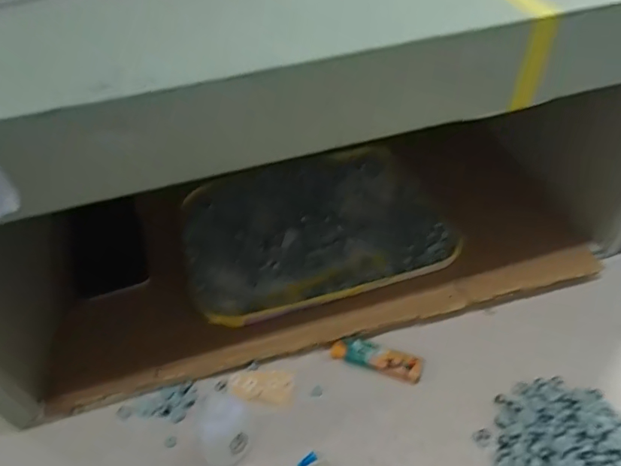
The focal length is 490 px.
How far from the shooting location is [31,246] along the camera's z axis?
459 millimetres

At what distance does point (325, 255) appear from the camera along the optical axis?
505 mm

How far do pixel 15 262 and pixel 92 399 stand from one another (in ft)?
0.49

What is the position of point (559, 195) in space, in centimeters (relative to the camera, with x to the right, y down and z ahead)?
(27.6, -4.2, 54.1)

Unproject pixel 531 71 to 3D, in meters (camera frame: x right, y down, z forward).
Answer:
(0.138, -0.101, 0.304)

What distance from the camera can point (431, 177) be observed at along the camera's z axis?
575mm

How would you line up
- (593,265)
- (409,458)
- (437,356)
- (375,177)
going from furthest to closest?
1. (375,177)
2. (593,265)
3. (437,356)
4. (409,458)

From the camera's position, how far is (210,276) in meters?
0.49

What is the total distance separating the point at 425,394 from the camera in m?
0.41

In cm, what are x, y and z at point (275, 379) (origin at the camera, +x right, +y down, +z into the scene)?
(-3.0, 12.7, 42.5)

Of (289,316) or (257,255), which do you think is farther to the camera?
(257,255)

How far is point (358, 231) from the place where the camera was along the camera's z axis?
0.53 meters

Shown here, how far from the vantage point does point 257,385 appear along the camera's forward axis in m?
0.42

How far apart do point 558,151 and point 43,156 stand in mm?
509

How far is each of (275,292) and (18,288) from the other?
0.830 feet

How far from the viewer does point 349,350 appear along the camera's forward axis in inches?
17.21

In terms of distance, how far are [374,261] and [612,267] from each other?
0.24 meters

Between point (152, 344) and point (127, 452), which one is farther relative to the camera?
point (152, 344)

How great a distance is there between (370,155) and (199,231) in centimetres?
23.0

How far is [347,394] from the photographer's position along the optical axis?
0.42 metres

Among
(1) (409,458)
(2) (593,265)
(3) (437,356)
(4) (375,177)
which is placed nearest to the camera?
(1) (409,458)

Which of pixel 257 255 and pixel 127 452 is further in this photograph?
pixel 257 255
